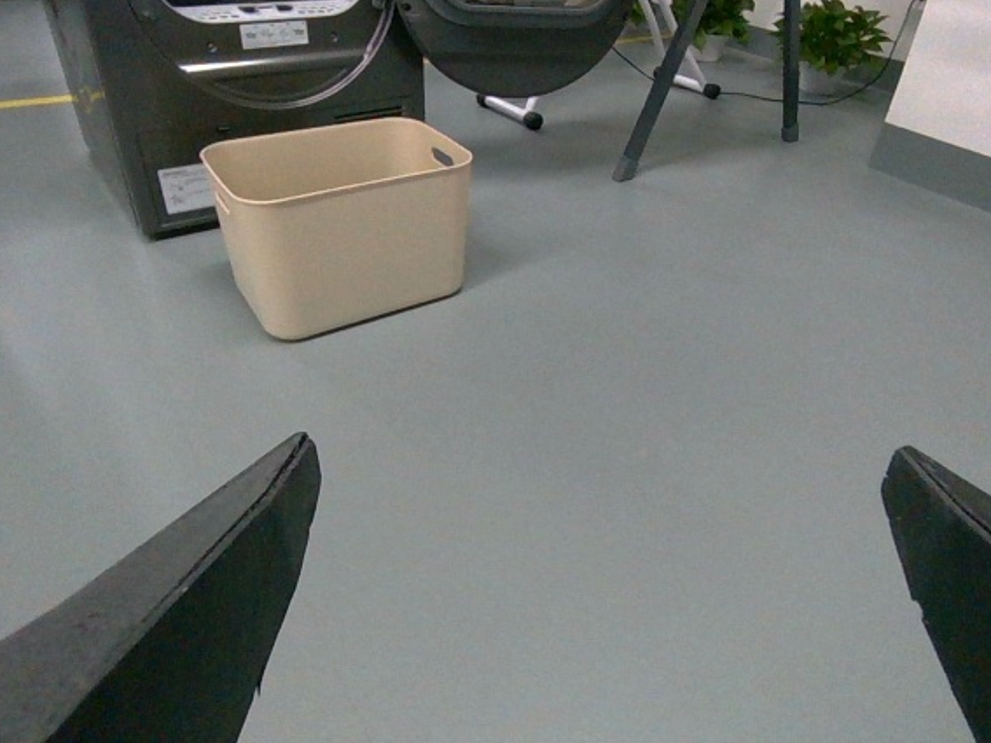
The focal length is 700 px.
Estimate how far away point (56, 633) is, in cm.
6.3
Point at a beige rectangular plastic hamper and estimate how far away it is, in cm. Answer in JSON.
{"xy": [343, 226], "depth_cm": 100.9}
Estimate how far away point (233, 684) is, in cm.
8.0
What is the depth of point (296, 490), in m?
0.093
